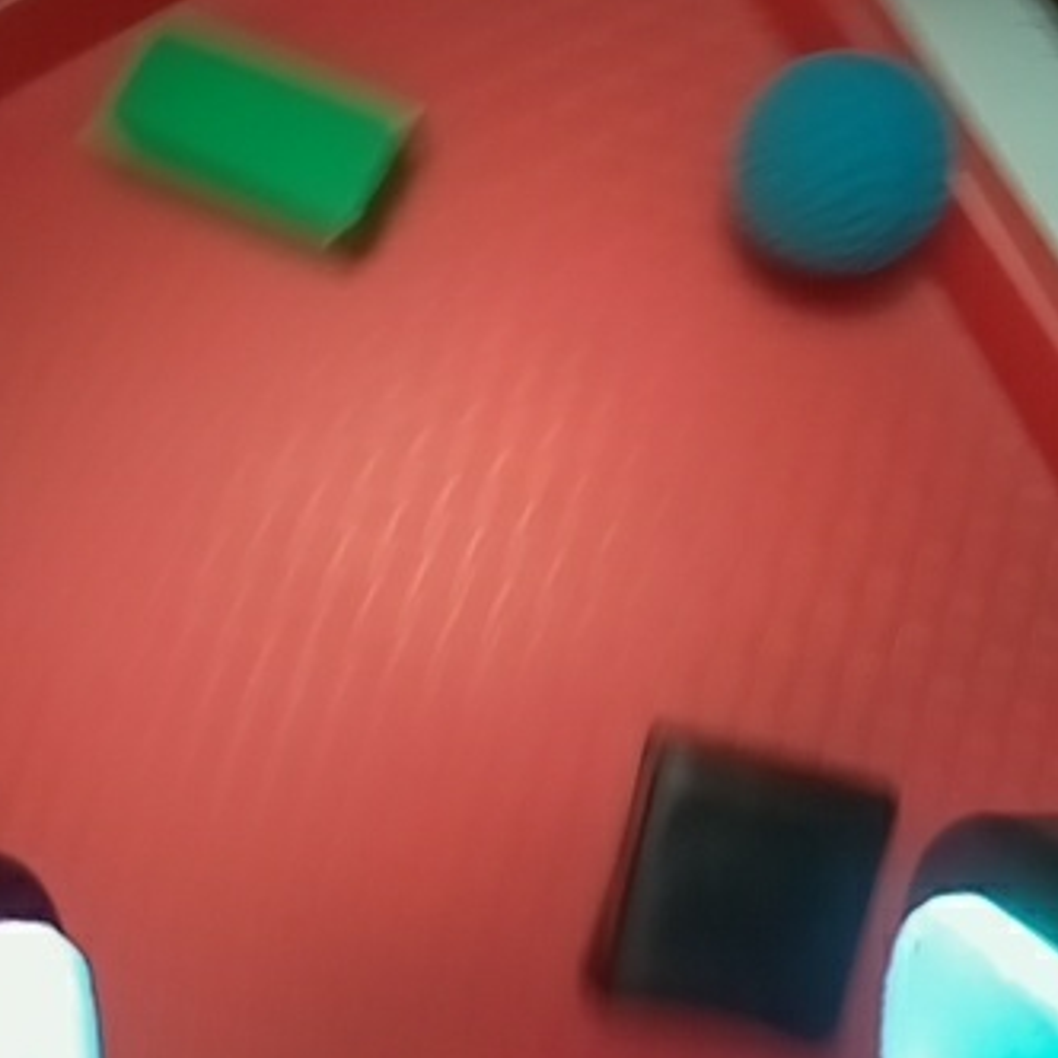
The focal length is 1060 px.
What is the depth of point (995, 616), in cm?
20.3
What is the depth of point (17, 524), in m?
0.220
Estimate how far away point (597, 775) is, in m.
0.205
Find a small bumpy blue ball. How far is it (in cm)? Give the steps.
Pixel: (842, 160)
Opposite edges: (842, 55), (842, 275)
Span in the image = 275 - 55 = 220 px
True span ≈ 4.3 cm
Depth = focal length × true span / span in the image = 1060 × 4.3 / 220 = 20.7 cm
